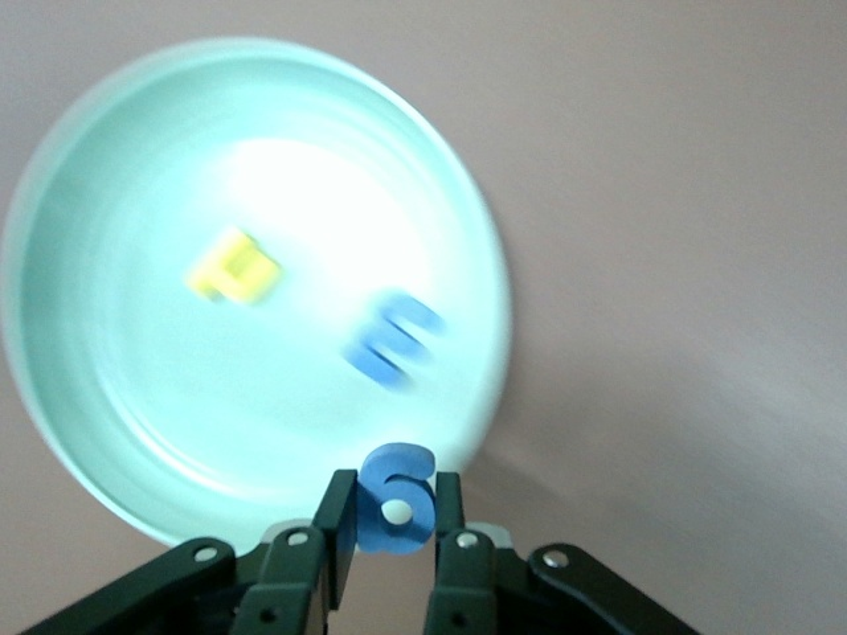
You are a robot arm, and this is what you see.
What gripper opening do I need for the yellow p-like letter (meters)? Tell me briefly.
About 0.030 m, judging by the image.
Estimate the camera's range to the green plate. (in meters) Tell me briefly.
The camera is 0.220 m from the green plate.
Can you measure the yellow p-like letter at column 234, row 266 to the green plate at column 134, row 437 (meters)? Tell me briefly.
Just about 0.087 m.
